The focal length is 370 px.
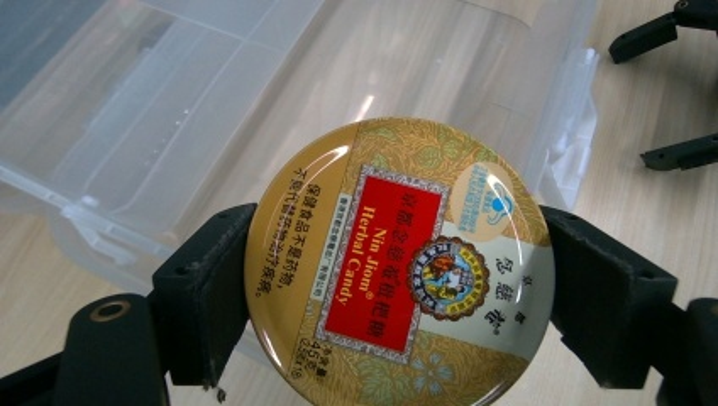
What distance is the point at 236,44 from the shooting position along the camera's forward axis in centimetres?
31.2

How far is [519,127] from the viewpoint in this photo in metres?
0.281

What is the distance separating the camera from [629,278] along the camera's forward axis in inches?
2.55

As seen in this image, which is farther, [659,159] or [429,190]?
[659,159]

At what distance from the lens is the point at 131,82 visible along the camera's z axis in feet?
0.989

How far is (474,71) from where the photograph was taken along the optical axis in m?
0.300

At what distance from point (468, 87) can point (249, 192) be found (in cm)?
18.9

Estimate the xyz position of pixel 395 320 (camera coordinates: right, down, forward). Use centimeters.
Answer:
(0.7, 2.4, 7.6)

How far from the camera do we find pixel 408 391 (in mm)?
74

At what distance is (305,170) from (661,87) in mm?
339

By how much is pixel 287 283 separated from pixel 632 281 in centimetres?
6.5

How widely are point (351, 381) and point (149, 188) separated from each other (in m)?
0.249

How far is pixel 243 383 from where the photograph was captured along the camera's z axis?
0.724 ft

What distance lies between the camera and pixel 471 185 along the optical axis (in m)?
0.079

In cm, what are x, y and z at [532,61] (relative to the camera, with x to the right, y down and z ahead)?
(14.3, -11.7, 30.3)

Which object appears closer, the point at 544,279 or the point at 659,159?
the point at 544,279

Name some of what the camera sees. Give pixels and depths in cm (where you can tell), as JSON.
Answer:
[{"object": "clear box", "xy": [210, 127]}, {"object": "round gold candy tin", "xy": [398, 261], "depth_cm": 7.7}]

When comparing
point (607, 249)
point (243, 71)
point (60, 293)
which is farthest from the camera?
point (243, 71)
